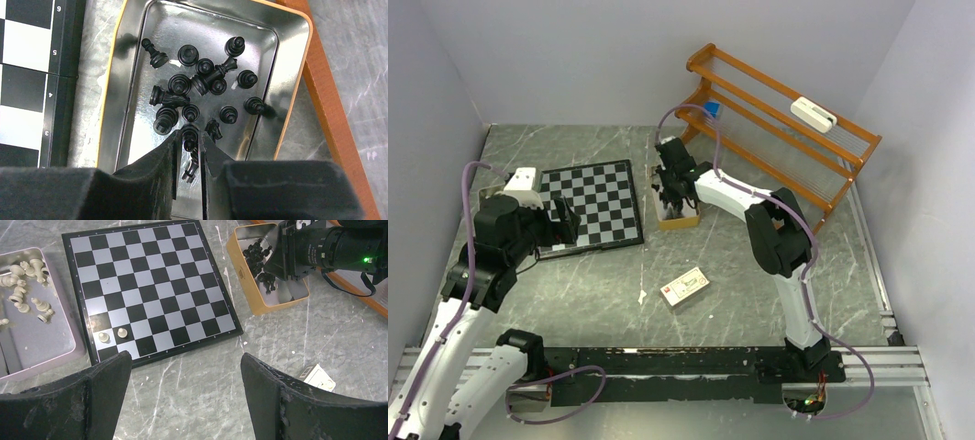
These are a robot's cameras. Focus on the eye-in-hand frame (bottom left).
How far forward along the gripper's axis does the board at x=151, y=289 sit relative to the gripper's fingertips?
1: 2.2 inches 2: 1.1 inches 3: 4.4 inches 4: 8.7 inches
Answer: 4
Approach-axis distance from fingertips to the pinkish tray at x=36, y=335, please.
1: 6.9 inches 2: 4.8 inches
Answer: 2
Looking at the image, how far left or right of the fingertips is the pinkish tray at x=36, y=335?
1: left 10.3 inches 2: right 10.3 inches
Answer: 1
